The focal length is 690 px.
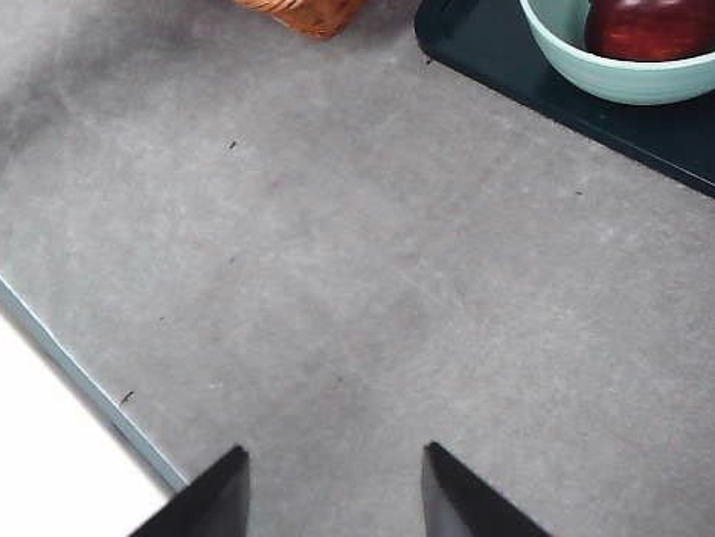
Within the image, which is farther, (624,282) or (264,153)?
(264,153)

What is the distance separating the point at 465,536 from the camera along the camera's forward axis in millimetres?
91

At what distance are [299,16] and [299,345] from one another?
189 mm

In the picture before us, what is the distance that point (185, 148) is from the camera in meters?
0.419

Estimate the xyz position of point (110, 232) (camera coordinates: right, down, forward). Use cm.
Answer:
(-14.7, -2.1, 40.7)

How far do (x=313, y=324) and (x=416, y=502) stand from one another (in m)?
0.101

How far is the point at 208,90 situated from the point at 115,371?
0.184 meters

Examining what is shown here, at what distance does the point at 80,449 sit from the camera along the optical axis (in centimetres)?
35.0

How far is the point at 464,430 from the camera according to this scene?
30.0 cm

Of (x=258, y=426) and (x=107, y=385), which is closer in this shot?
(x=258, y=426)

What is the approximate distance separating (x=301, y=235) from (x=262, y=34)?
5.96 inches

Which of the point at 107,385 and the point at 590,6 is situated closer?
the point at 590,6

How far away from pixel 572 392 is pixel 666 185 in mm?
107

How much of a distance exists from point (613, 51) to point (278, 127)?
0.599 ft

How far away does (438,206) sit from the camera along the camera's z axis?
1.154ft

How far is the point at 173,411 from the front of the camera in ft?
1.130

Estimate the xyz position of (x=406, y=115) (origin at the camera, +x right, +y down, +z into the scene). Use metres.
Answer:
(0.026, -0.084, 0.382)

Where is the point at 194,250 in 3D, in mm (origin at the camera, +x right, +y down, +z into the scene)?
(-92, -10, 384)

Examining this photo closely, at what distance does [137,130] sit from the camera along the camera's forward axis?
17.18 inches

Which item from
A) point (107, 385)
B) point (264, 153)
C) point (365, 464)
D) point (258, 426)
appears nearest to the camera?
point (365, 464)

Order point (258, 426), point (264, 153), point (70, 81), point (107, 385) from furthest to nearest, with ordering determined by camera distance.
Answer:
point (70, 81) → point (264, 153) → point (107, 385) → point (258, 426)

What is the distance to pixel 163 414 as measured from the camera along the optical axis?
34.5 cm

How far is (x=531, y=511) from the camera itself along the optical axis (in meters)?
0.279
